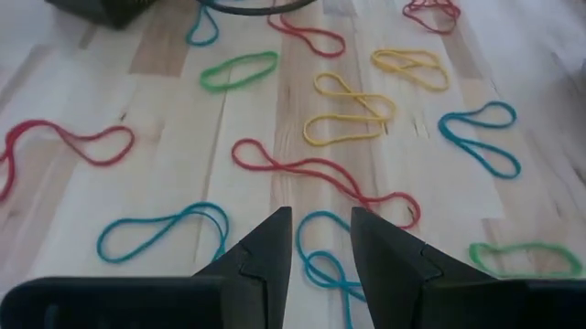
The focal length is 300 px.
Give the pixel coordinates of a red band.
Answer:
(321, 173)

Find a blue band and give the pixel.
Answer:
[321, 260]

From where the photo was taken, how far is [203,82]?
0.259 m

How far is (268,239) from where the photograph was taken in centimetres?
7.6

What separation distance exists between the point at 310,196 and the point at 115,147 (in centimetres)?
14.9

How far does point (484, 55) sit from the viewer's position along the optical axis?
0.318 meters

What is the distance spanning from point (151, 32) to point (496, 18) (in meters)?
0.395

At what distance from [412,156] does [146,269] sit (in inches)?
8.12

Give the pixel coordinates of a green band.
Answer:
(238, 71)

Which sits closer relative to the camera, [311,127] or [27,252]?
[27,252]

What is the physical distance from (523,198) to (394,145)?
0.106 m

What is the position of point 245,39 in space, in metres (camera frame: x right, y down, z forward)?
(-0.049, -0.126, 0.294)

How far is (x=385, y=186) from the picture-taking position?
0.729 feet

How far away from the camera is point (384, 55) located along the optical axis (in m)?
0.302

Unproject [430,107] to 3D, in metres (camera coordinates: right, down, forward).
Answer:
(0.124, -0.054, 0.270)

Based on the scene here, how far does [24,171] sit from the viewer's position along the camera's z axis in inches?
7.97

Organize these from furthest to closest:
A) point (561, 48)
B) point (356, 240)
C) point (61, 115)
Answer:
point (561, 48), point (61, 115), point (356, 240)

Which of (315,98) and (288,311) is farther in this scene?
(315,98)

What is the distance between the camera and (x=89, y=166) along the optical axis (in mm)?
208

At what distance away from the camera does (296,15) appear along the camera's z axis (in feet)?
1.057
